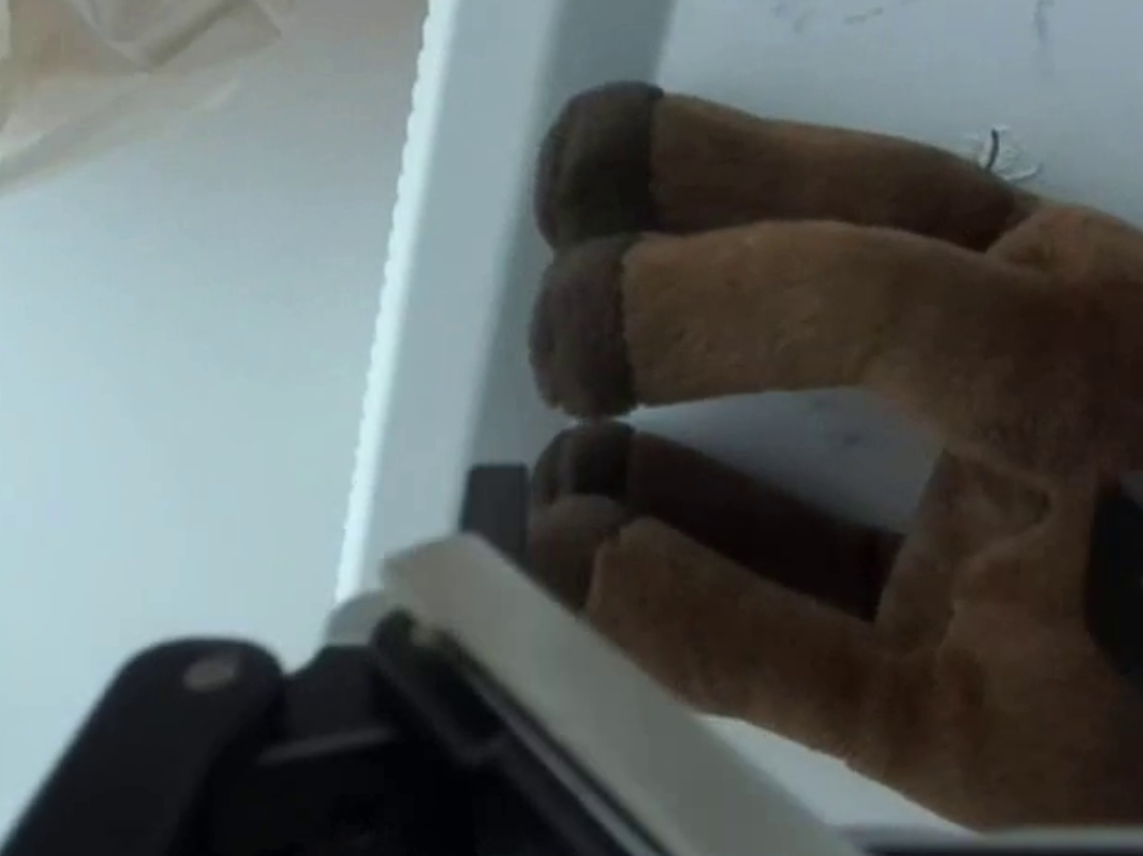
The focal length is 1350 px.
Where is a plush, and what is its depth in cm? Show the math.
Pixel: (785, 252)
Edge pixels: (831, 753), (954, 155)
Span in the image = √((954 − 831)² + (753 − 155)²) = 611 px
Physical span ≈ 10.2 cm
Depth = focal length × physical span / span in the image = 1350 × 10.2 / 611 = 22.5 cm
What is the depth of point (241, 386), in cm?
48.6
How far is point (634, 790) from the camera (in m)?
0.09
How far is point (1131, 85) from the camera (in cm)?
22.4
